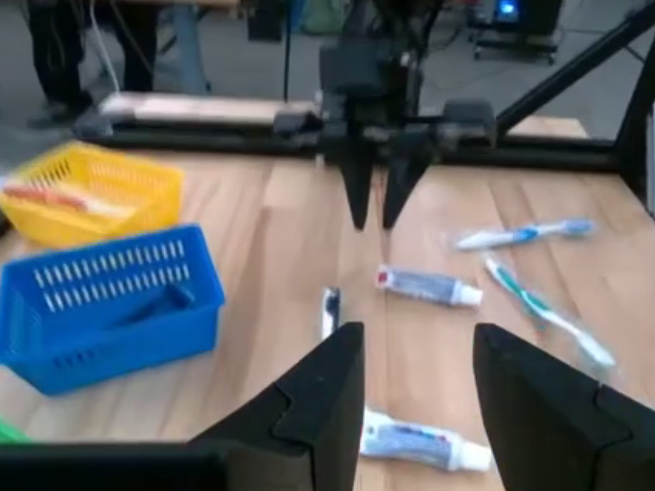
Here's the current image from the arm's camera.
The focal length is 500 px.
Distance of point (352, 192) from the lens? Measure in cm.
40.7

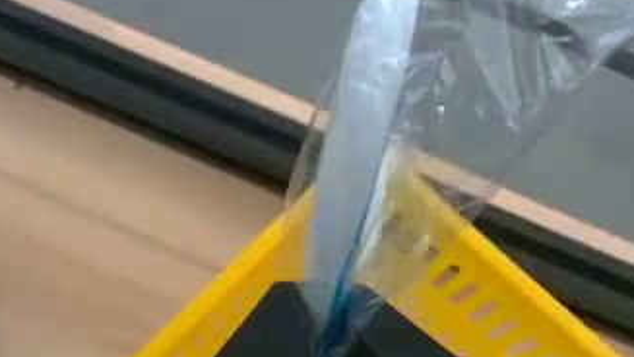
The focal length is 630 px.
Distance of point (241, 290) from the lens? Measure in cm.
15.1

